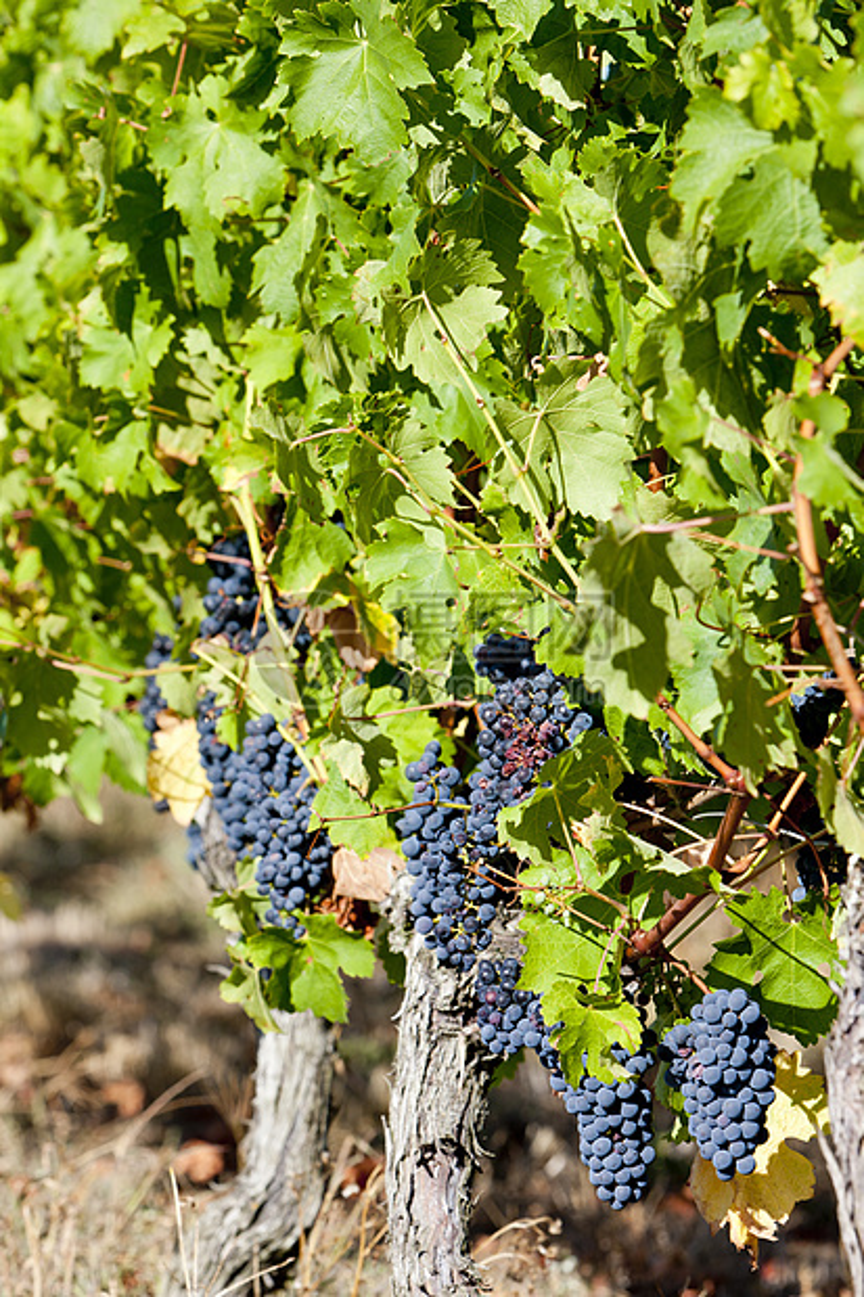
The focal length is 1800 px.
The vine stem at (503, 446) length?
Approx. 19.8 cm
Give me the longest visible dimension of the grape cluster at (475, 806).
Approx. 21.1 cm
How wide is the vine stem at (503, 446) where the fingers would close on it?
Approx. 0.5 cm
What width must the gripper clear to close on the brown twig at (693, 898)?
Approx. 0.9 cm
